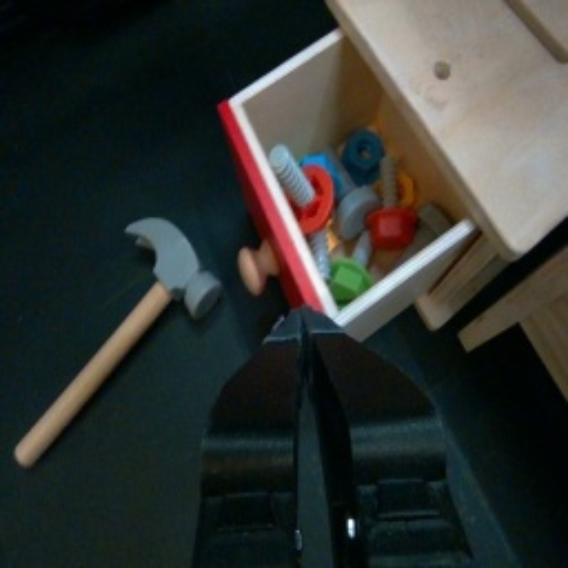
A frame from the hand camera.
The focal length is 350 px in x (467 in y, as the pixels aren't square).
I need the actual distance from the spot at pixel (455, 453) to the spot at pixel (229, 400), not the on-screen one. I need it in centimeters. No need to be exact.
20cm
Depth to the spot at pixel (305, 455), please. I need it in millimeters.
229mm
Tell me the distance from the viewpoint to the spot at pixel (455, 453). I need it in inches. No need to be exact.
9in
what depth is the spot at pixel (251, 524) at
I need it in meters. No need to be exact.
0.07m
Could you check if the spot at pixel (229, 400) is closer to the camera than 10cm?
yes
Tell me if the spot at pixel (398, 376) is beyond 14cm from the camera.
no
